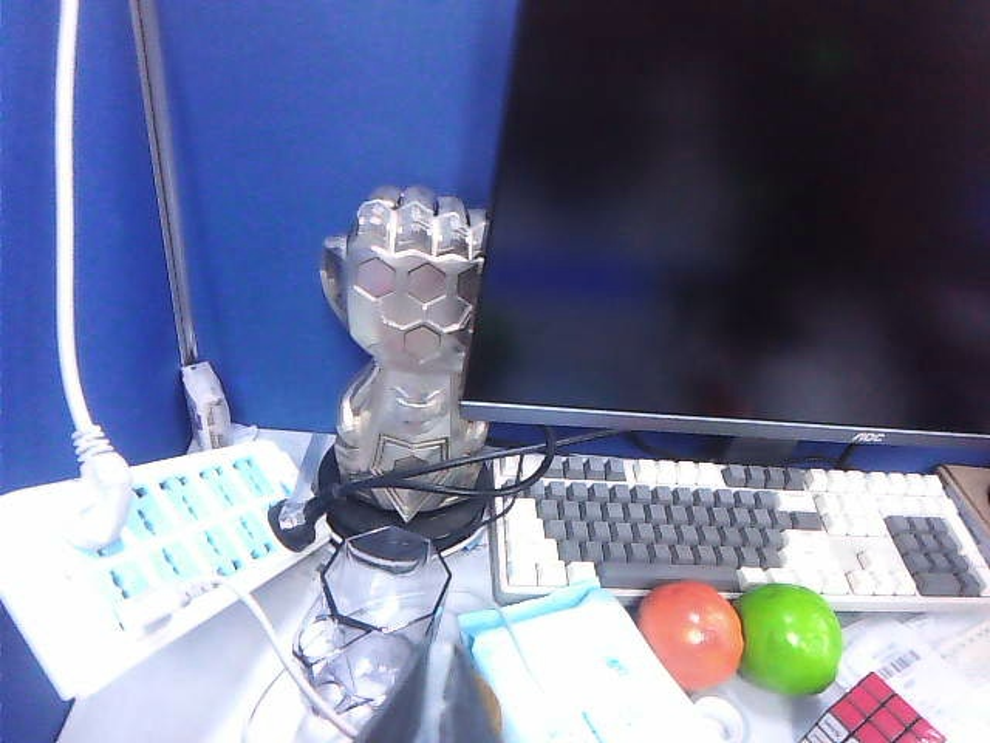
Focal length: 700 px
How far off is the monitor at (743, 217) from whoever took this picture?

40 cm

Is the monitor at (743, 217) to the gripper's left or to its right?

right

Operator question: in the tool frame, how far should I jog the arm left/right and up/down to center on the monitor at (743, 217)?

14 cm right, 4 cm down

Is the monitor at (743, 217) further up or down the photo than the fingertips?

up

